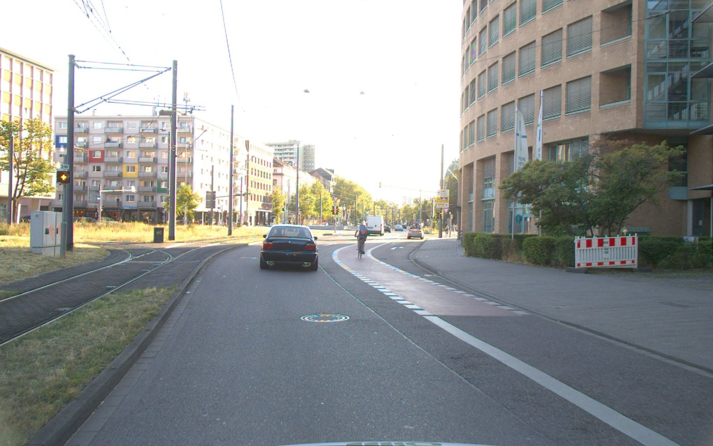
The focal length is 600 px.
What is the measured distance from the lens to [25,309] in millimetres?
9489

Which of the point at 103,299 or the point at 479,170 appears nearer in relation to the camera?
the point at 103,299

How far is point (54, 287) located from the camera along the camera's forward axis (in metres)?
12.4

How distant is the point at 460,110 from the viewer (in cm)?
6026

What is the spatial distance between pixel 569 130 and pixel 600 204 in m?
17.9

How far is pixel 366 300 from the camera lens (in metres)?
11.5

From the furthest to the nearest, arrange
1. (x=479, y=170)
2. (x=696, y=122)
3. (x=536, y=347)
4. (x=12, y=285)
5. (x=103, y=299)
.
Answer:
(x=479, y=170) → (x=696, y=122) → (x=12, y=285) → (x=103, y=299) → (x=536, y=347)

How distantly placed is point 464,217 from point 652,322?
4829 centimetres

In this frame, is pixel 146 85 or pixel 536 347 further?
pixel 146 85

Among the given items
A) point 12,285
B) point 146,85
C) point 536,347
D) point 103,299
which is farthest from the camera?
point 146,85

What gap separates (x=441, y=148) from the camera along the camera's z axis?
77.7 meters

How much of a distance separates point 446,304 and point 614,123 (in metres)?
27.9

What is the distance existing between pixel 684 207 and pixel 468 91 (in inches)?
946

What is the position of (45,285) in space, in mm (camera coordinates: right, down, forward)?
(-6750, 1336, 12764)

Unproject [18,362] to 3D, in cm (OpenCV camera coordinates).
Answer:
(-337, 134, 587)

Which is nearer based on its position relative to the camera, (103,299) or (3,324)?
(3,324)

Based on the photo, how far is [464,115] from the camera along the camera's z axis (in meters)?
57.3

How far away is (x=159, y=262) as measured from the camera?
19.9 metres

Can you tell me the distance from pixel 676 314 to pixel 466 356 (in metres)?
5.14

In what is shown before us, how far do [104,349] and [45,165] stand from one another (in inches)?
3152

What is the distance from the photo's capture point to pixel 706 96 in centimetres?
3612

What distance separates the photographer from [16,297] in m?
10.8

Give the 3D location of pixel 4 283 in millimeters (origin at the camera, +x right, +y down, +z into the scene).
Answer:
(-7458, 1279, 12489)
